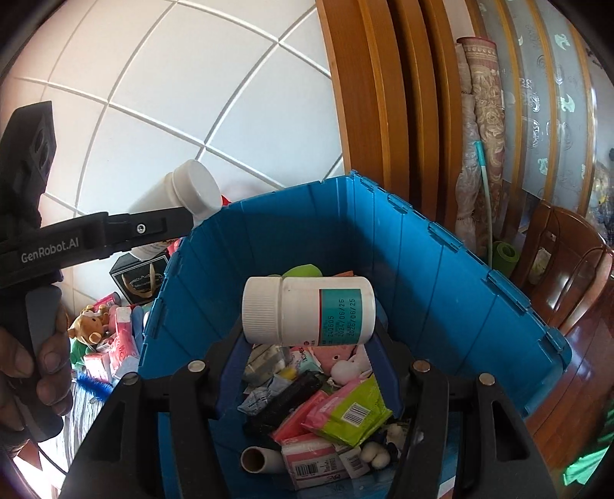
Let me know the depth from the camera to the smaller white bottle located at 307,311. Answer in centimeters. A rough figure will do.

10 centimeters

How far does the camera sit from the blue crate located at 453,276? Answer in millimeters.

263 millimeters

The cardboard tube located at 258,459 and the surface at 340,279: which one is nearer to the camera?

the surface at 340,279

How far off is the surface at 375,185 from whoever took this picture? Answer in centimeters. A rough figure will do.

44 centimeters

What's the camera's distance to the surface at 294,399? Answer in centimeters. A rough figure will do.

33 centimeters

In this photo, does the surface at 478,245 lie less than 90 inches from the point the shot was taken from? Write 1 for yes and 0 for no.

1

